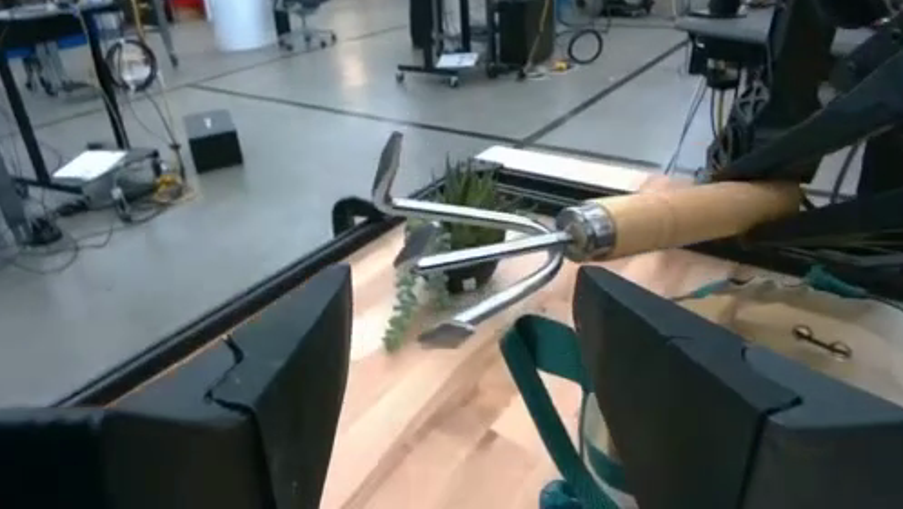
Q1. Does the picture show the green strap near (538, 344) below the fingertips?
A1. yes

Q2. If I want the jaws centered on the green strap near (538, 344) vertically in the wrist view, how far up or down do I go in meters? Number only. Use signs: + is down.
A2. 0.119

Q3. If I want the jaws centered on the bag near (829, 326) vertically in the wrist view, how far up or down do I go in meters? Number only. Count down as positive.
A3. 0.127

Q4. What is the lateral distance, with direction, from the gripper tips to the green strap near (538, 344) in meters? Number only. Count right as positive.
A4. 0.052

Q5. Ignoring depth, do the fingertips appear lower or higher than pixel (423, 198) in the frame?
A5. lower

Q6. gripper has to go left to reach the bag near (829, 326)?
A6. no

